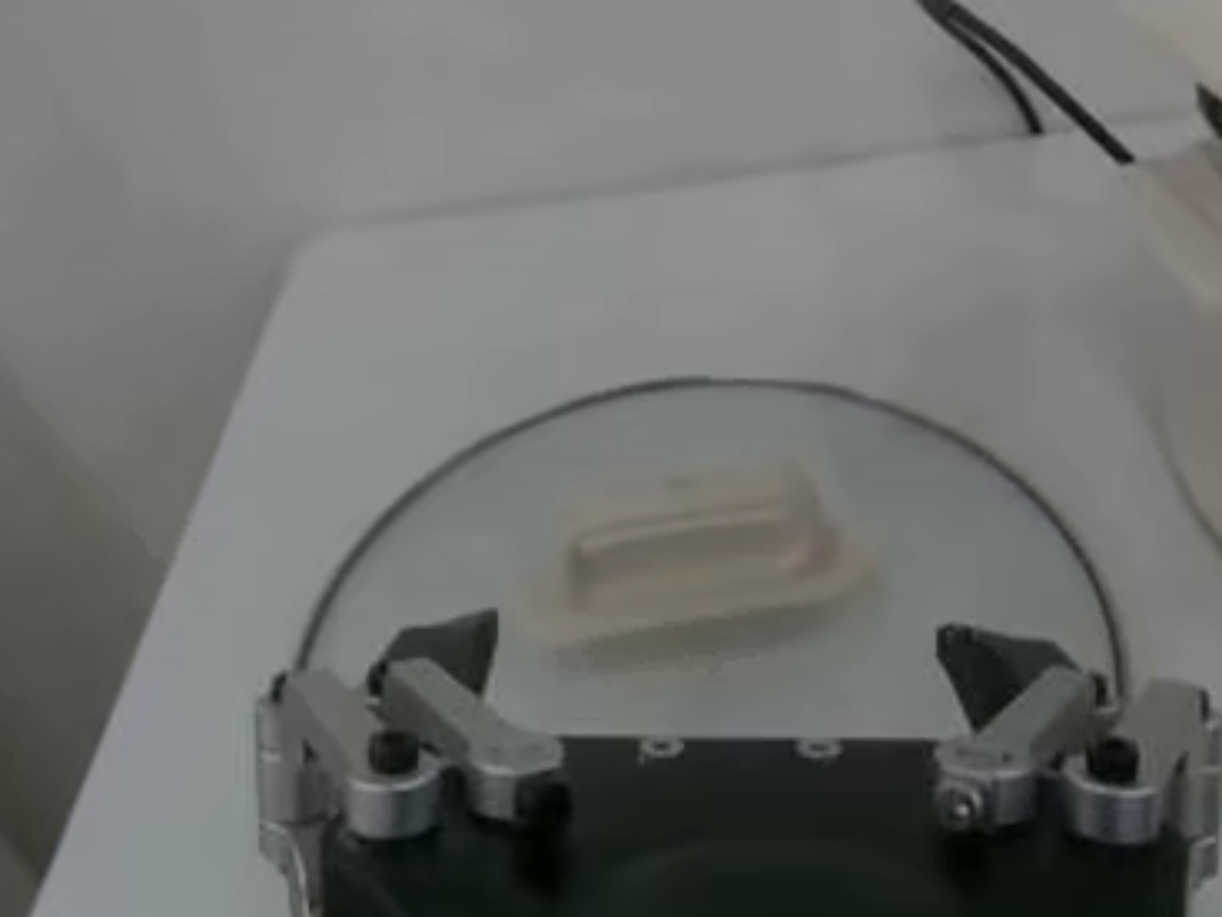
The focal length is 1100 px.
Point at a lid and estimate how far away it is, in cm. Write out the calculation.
Pixel: (868, 500)
Opposite edges: (350, 558), (1084, 558)
Apparent span = 1084 - 350 = 734 px
Real span ≈ 27.3 cm
Distance from the camera = focal length × real span / apparent span = 1100 × 27.3 / 734 = 40.9 cm
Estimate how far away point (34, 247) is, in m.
0.639
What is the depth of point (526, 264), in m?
0.592
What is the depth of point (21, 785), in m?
0.904
